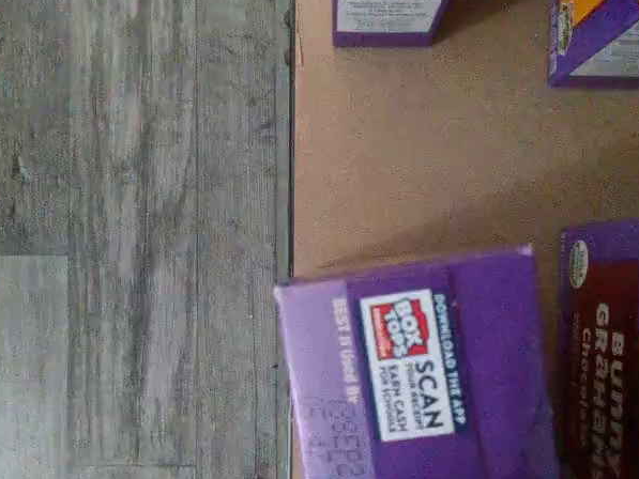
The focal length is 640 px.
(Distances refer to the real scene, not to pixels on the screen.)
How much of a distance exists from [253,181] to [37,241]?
13.2 cm

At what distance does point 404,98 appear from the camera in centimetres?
31.5

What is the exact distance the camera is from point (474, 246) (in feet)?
1.03

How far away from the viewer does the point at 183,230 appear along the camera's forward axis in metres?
0.39

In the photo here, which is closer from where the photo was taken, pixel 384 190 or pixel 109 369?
pixel 384 190

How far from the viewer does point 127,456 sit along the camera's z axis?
382mm

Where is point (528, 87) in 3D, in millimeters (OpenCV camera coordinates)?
(101, -73, 313)

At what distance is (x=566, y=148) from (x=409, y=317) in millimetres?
234

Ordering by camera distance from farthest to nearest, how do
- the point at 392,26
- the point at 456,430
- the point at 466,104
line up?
1. the point at 466,104
2. the point at 392,26
3. the point at 456,430

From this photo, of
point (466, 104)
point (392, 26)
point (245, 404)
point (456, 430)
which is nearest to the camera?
point (456, 430)

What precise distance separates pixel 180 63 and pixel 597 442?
0.30 meters

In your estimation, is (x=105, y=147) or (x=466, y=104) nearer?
(x=466, y=104)

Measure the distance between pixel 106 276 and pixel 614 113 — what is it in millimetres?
290

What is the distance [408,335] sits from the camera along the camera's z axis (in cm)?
11.1

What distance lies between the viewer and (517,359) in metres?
0.11

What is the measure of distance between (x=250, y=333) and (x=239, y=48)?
0.17 metres

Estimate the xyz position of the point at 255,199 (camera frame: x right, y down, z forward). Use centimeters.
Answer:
(-3.9, -2.4, 38.6)

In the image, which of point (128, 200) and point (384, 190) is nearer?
point (384, 190)

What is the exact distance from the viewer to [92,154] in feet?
1.27

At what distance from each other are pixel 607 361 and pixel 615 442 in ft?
0.10

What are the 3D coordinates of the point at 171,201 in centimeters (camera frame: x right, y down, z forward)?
(-8.8, -2.3, 38.7)

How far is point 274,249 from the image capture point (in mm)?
385

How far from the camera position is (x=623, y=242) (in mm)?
240
